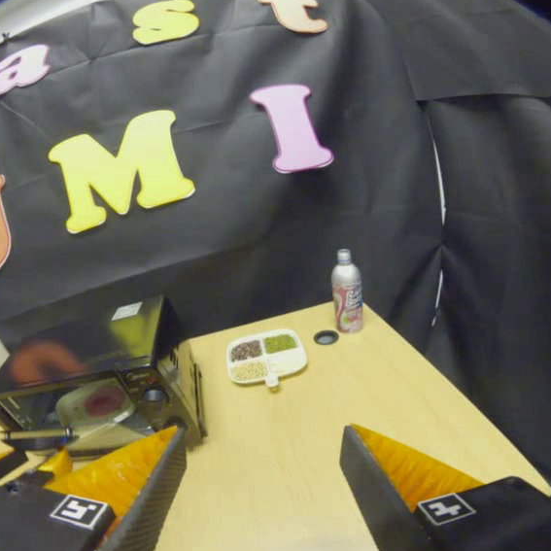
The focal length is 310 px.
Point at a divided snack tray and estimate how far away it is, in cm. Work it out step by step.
Pixel: (257, 365)
Edge pixels: (228, 367), (305, 351)
Apparent span = √((305 − 228)² + (367 − 351)²) = 79 px
True span ≈ 15.8 cm
Distance from the camera = focal length × true span / apparent span = 310 × 15.8 / 79 = 62.0 cm
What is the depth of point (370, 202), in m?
0.785
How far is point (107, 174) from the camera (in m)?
0.648
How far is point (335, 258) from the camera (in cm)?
84.3
